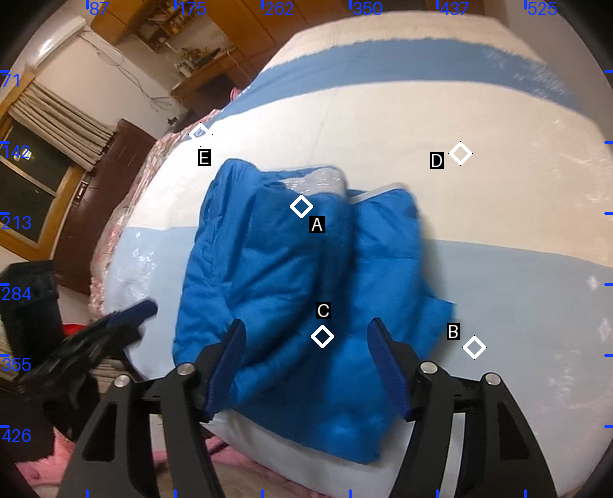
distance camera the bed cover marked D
221 millimeters

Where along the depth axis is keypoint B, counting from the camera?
155 millimeters

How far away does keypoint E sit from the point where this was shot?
570 millimeters

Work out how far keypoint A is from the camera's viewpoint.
169 millimeters

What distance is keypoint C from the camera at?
173 millimeters

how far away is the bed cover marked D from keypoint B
222 millimeters

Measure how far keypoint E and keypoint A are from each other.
599 millimeters

